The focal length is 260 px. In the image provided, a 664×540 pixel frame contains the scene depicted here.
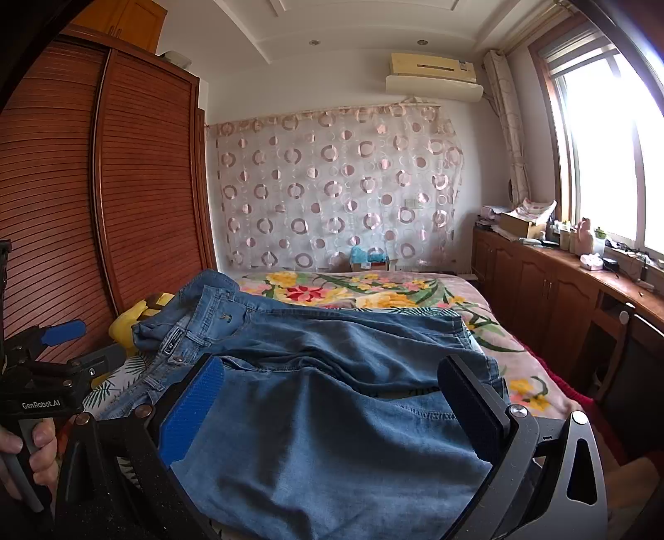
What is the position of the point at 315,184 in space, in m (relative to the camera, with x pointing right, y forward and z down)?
(-0.110, 2.014, -0.840)

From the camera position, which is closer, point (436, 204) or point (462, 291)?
point (462, 291)

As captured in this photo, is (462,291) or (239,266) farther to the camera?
(239,266)

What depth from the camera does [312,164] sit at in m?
1.969

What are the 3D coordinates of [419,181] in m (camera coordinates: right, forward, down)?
(0.728, 1.867, -0.843)

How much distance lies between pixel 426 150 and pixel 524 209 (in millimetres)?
914

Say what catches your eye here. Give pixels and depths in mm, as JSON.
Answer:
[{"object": "bed", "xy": [518, 366], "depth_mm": 530}]

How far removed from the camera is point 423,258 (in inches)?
80.02

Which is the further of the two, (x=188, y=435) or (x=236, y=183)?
(x=236, y=183)

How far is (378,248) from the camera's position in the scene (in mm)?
2089

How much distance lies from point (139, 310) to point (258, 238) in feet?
5.395

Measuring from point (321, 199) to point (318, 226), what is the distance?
0.225 metres

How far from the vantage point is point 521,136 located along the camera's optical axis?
4.307ft

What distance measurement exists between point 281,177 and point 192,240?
1051mm

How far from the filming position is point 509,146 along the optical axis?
1452 mm

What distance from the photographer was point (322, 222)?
2101mm

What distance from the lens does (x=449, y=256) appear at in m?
1.990

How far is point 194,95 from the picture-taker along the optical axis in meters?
1.083
